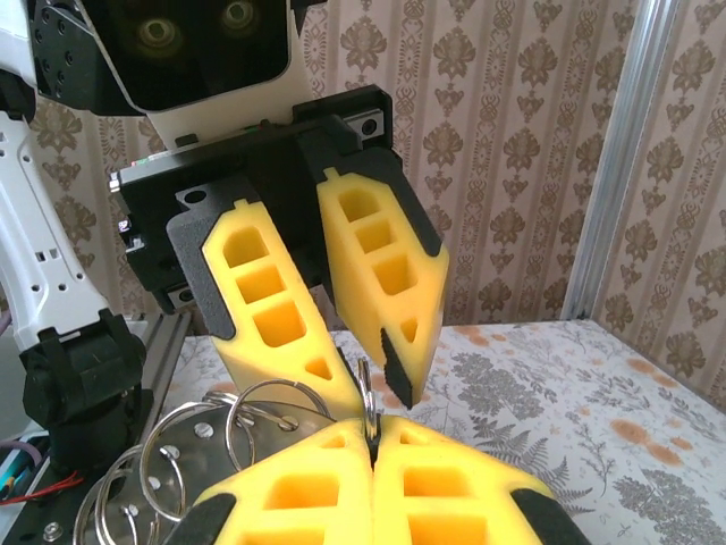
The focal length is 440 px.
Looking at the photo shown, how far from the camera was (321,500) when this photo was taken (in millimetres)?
74

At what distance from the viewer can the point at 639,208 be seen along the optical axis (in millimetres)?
755

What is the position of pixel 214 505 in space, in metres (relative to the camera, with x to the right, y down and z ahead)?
(-0.021, 0.033, 0.062)

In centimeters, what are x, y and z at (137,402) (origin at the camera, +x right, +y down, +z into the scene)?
(-23.1, 13.2, 44.4)

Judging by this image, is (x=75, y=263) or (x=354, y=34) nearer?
(x=75, y=263)

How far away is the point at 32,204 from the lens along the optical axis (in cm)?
36.7

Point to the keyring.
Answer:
[364, 384]

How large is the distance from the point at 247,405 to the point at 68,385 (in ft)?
1.06

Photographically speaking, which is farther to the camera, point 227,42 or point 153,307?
point 153,307

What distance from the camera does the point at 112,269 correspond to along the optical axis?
68.2 centimetres

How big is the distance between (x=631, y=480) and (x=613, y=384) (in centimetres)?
18.9

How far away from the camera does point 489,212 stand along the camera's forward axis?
78.2cm

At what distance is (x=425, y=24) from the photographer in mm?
648

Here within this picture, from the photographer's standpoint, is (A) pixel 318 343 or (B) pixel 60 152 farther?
(B) pixel 60 152

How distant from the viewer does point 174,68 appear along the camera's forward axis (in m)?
0.11

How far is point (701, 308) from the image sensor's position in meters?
0.65

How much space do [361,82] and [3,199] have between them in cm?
47.4

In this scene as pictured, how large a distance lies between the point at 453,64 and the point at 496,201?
23.9 cm
